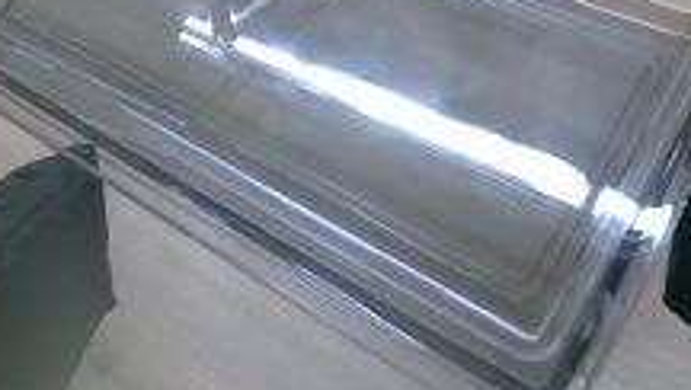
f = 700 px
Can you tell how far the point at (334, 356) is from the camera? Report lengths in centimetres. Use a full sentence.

The point at (334, 356) appears at a camera distance of 18.2 cm.

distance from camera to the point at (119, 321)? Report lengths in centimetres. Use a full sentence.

The distance from the camera to the point at (119, 321) is 19.1 cm.

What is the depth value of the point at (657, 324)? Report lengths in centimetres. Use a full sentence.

The depth of the point at (657, 324) is 18.2 cm.

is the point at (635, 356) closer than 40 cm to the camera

yep

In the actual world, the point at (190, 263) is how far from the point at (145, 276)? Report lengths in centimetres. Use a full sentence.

The estimated distance from the point at (145, 276) to the point at (190, 263) is 1.3 cm.

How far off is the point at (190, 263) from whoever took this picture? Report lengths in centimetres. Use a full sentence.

The depth at the point at (190, 263) is 20.0 cm.

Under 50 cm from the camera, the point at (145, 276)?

yep

